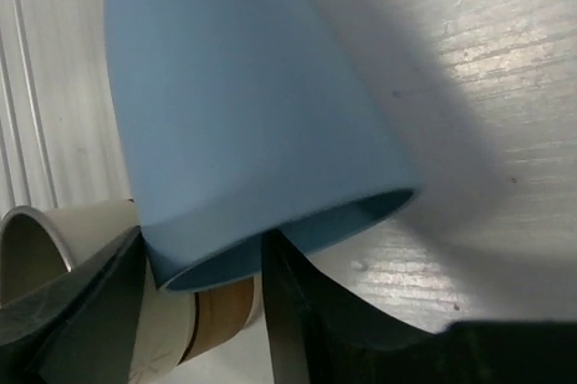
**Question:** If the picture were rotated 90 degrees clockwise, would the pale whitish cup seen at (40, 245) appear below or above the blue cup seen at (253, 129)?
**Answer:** above

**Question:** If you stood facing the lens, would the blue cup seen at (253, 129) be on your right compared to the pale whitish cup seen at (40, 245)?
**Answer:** no

